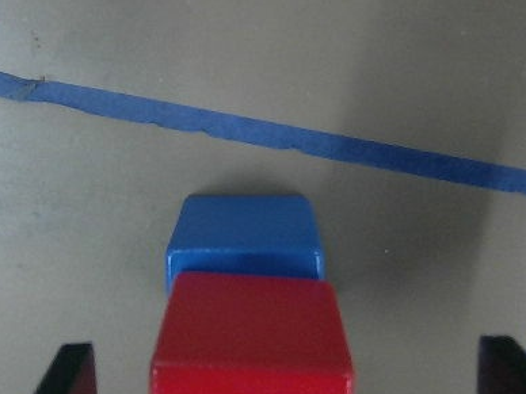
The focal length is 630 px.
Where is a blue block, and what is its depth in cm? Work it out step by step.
Pixel: (235, 234)
Opposite edges: (170, 244), (316, 232)
Span in pixels = √((316 − 170)² + (244 − 232)²) = 146 px
True span ≈ 4.8 cm
Distance from the camera = focal length × true span ÷ span in pixels = 630 × 4.8 ÷ 146 = 20.7 cm
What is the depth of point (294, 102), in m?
0.232
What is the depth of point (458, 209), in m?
0.239
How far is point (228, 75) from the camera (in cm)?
23.0
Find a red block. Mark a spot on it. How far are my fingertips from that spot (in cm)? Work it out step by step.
Where the fingertips would meet: pixel (282, 354), depth ≈ 16.0 cm
Red block: pixel (252, 370), depth ≈ 15.1 cm
Ahead = object depth − fingertip depth = 15.1 − 16.0 = -0.9 cm
Right of the fingertips ≈ -0.8 cm
Down from the fingertips ≈ 0.1 cm
Total distance = √(ahead² + right² + down²) = √((-0.9)² + (-0.8)² + 0.1²) = 1.2 cm
